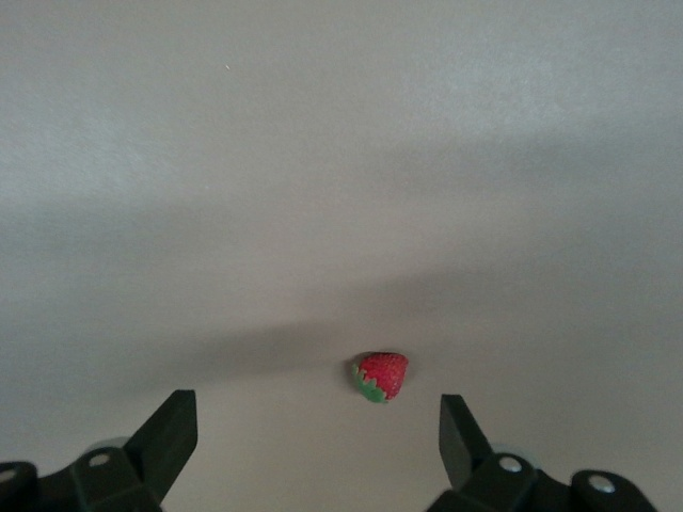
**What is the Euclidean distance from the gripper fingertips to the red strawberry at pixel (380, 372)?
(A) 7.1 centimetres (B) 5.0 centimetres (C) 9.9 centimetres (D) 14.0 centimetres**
C

